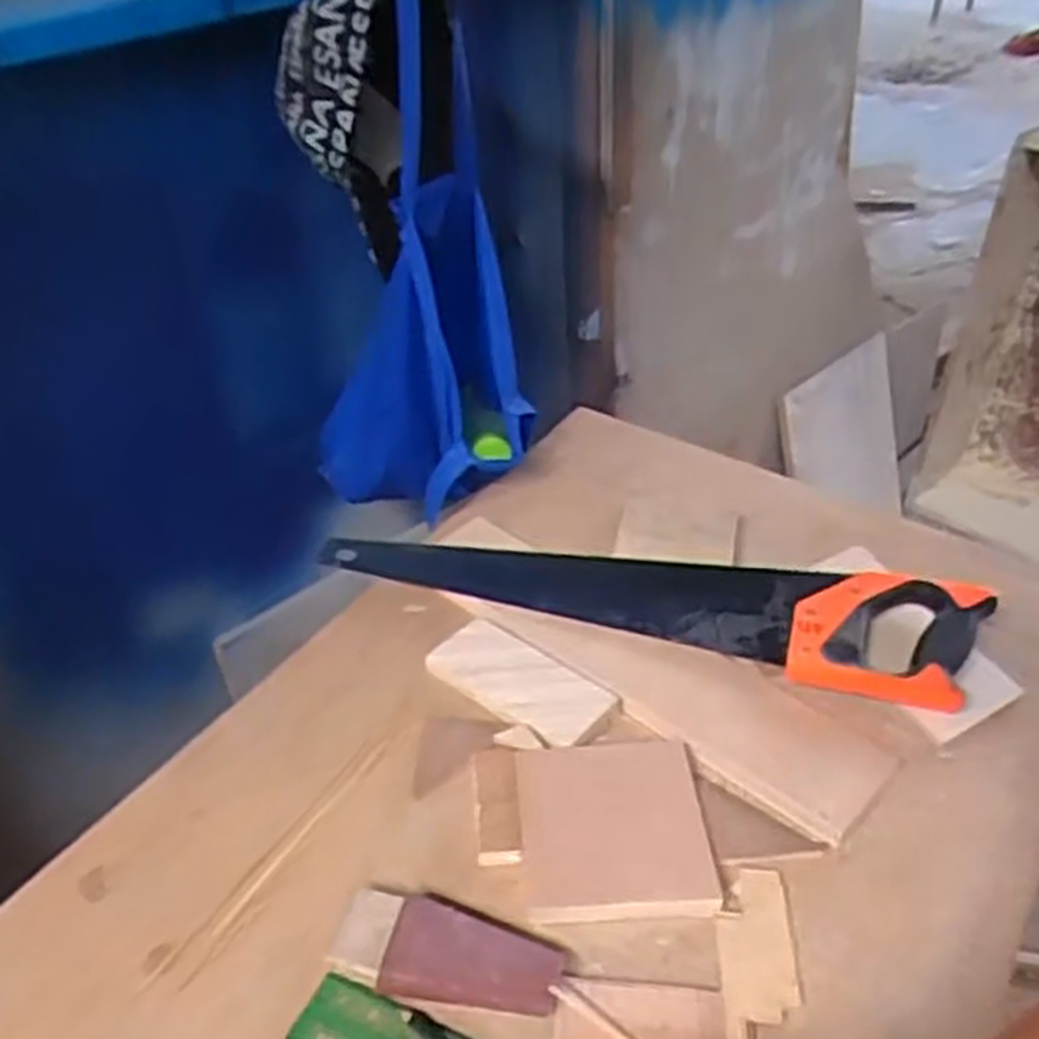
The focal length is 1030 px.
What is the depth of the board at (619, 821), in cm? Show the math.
Opposite edges: (521, 834), (708, 834)
Real span ≈ 12.2 cm
Span in the image = 708 - 521 = 187 px
Distance from the camera = focal length * real span / span in the image = 1030 * 12.2 / 187 = 67.2 cm
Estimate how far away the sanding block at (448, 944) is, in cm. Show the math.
Opposite edges: (338, 932), (555, 1000)
Real span ≈ 13.2 cm
Span in the image = sqrt((555 - 338)^2 + (1000 - 932)^2) = 227 px
Distance from the camera = focal length * real span / span in the image = 1030 * 13.2 / 227 = 59.9 cm
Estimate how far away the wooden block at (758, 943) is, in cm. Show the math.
Opposite edges: (747, 868), (763, 1025)
Real span ≈ 9.4 cm
Span in the image = sqrt((763 - 747)^2 + (1025 - 868)^2) = 158 px
Distance from the camera = focal length * real span / span in the image = 1030 * 9.4 / 158 = 61.3 cm
